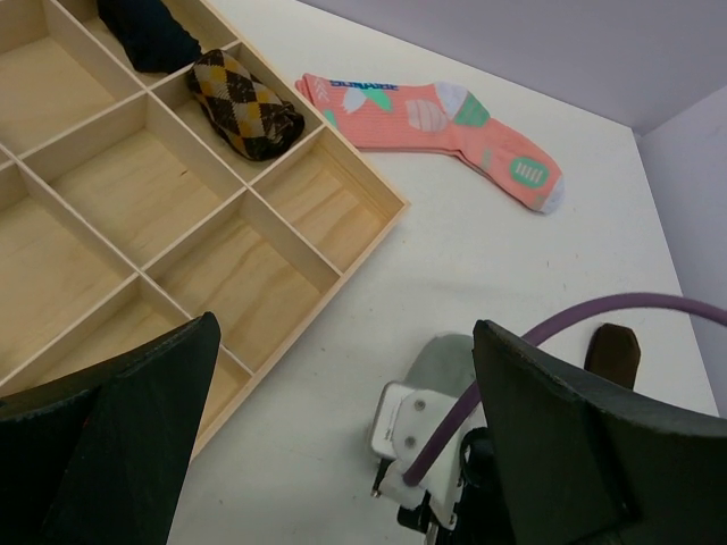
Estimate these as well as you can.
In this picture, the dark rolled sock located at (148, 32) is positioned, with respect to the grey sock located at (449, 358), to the left.
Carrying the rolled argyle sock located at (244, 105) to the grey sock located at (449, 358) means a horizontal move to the right in the frame.
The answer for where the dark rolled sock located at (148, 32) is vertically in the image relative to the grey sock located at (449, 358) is up.
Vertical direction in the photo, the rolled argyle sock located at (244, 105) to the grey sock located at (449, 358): down.
